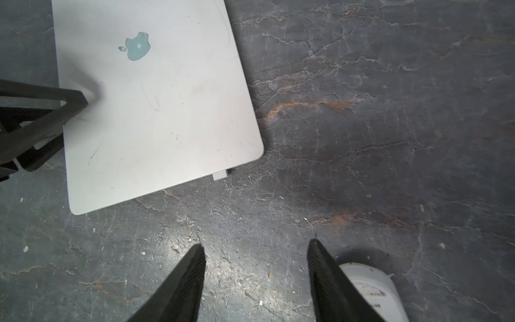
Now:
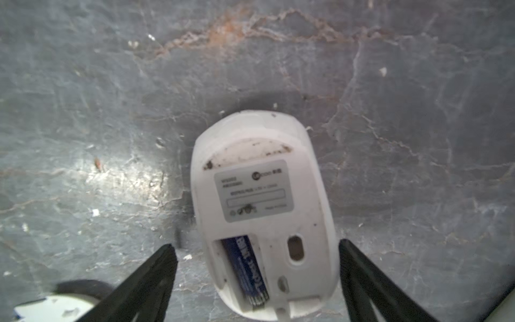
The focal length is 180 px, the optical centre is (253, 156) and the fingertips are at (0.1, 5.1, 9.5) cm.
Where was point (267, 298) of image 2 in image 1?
out of view
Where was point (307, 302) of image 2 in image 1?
out of view
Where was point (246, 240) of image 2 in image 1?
out of view
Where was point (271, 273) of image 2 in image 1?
out of view
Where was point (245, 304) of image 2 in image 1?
out of view
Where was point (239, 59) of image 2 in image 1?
[347, 231]
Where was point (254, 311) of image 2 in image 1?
out of view
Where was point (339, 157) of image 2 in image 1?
[421, 300]
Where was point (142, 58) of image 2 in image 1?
[300, 227]
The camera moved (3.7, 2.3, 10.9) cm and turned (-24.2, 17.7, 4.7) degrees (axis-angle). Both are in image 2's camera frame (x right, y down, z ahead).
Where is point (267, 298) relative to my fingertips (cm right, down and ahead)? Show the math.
Match in image 1: out of view, so can't triangulate
Depth by eye ~ 8.0 cm
Right of the camera ~ 0.6 cm
Down from the camera ~ 5.9 cm
From the fingertips = (right, down, depth) - fingertips = (0.6, 5.9, 8.0) - (0.1, 5.1, 9.5) = (0.5, 0.8, -1.5) cm
Between the fingers? yes
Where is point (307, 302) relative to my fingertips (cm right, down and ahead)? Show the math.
Match in image 1: out of view, so can't triangulate
Depth by eye ~ 8.0 cm
Right of the camera ~ 2.4 cm
Down from the camera ~ 6.0 cm
From the fingertips = (right, down, depth) - fingertips = (2.4, 6.0, 8.0) - (0.1, 5.1, 9.5) = (2.3, 0.9, -1.5) cm
Between the fingers? maybe
